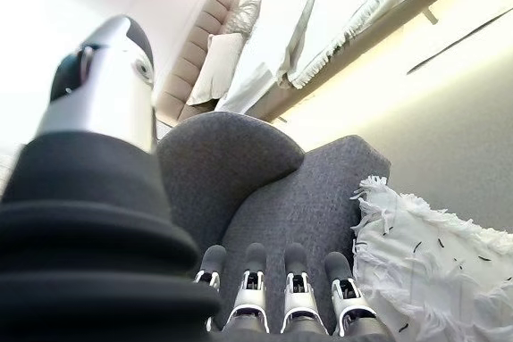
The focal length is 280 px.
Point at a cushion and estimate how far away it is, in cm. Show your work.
Position in the image: (225, 46)
Endpoints: (205, 101), (229, 34)
Span in the image = sqrt((229 - 205)^2 + (101 - 34)^2) = 71 px
True span ≈ 54.0 cm
Distance = focal length * true span / span in the image = 280 * 54.0 / 71 = 213.0 cm
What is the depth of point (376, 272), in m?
0.49
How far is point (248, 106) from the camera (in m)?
2.11
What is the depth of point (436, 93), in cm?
99.4
